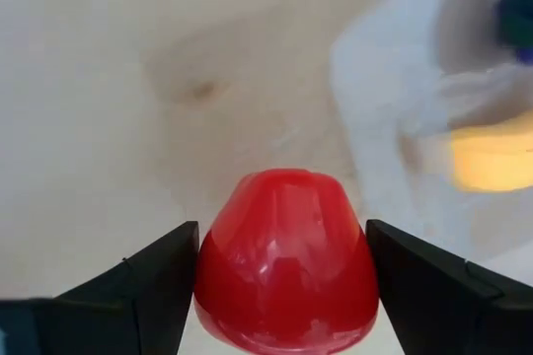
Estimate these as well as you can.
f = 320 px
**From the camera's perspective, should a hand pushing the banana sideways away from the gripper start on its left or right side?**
left

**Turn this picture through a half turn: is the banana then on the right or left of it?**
left

